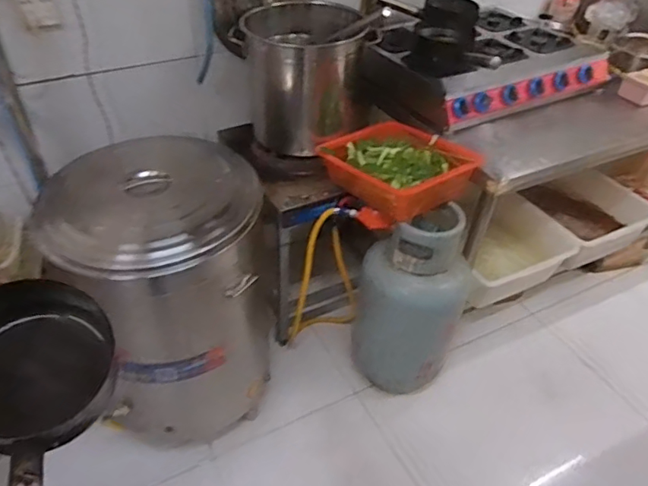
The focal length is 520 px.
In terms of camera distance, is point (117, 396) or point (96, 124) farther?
point (96, 124)

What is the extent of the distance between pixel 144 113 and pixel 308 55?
0.51 metres

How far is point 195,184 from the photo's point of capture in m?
1.21

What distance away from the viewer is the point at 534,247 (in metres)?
1.91

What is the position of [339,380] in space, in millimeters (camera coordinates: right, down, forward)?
(48, 454, 1725)

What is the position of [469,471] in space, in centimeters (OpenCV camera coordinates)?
(43.4, 68.6, 159.6)

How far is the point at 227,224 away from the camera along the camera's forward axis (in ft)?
3.79

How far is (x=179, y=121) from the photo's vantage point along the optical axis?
1597 millimetres

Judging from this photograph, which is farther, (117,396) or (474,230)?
(474,230)

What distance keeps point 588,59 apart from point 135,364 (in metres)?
1.60

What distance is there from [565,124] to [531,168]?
498mm

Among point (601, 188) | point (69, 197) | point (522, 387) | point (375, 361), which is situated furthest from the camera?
point (601, 188)

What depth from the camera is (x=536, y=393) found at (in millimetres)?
1837

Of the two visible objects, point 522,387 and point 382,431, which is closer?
point 382,431

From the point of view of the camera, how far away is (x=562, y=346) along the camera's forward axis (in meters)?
1.94

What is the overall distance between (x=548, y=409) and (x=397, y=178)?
3.253 ft

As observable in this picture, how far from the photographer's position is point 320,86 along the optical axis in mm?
1448

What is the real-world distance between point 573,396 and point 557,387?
5.1 centimetres

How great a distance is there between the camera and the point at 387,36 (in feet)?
5.66

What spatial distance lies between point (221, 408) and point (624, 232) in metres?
1.58

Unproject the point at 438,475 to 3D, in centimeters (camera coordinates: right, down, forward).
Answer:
(33.2, 67.7, 154.0)

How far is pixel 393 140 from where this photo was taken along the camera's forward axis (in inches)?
60.12

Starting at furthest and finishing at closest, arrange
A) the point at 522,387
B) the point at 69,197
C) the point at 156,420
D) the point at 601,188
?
the point at 601,188, the point at 522,387, the point at 156,420, the point at 69,197
